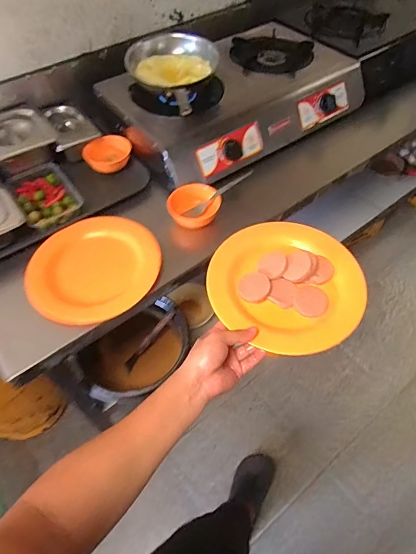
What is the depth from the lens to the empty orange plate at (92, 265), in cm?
72.9
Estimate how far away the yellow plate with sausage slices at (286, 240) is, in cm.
59.2
